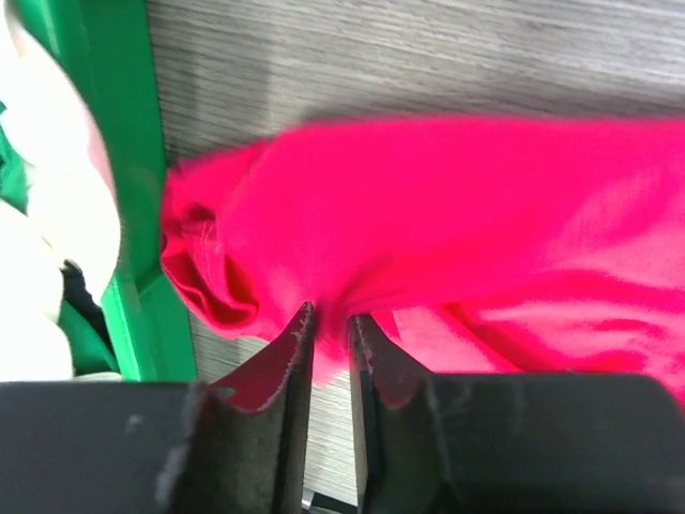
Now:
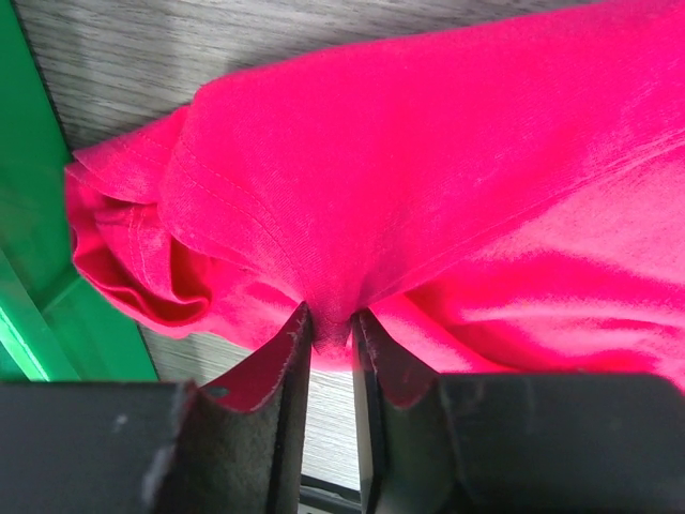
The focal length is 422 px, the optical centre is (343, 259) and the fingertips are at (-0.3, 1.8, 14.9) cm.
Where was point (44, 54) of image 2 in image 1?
[165, 99]
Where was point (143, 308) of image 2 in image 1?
[205, 308]
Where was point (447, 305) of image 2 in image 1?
[468, 305]
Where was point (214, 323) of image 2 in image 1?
[261, 329]
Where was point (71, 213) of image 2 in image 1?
[163, 221]
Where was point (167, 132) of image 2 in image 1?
[245, 162]
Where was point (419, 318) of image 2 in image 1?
[446, 317]
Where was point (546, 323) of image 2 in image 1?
[550, 326]
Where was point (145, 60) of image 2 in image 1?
[243, 104]
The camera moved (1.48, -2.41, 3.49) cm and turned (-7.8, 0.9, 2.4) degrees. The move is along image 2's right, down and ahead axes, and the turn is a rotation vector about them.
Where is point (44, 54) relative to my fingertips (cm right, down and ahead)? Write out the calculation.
In image 1: (165, 99)
Lens distortion: small
Corrected for the turn = (165, 99) rotated by (7.8, -0.9, -2.4) degrees = (137, 36)
Parallax in x = 137 - 44 = 93 px
Pixels from centre = 137 - 343 = -206 px
Depth = (focal length * move right - pixels from centre * move ahead) / parallax = (422 * 1.48 - (-206) * 3.49) / 93 = (624.56 - (-718.94)) / 93 = 1343.5 / 93 = 14.4 cm
Right of the camera ~ -10.4 cm
Down from the camera ~ -7.1 cm
Offset = (right, down, depth) - fingertips = (-10.4, -7.1, 14.4) - (-0.3, 1.8, 14.9) = (-10.1, -8.9, -0.5) cm
Between the fingers? no
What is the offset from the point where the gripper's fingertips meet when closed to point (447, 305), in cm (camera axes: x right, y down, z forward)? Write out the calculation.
In image 1: (468, 305)
Lens distortion: small
Corrected for the turn = (468, 305) rotated by (7.8, -0.9, -2.4) degrees = (461, 242)
Parallax in y = 242 - 305 = -63 px
Pixels from centre = 242 - 259 = -17 px
Depth = (focal length * move down - pixels from centre * move ahead) / parallax = (422 * (-2.41) - (-17) * 3.49) / (-63) = (-1017.02 - (-59.33)) / (-63) = -957.69 / (-63) = 15.2 cm
Right of the camera = (x - centre x) * depth / focal length = (447 - 343) * 15.2 / 422 = 3.7 cm
Down from the camera = (y - centre y) * depth / focal length = (305 - 259) * 15.2 / 422 = 1.7 cm
Offset = (right, down, depth) - fingertips = (3.7, 1.7, 15.2) - (-0.3, 1.8, 14.9) = (4.0, -0.1, 0.3) cm
Between the fingers? maybe
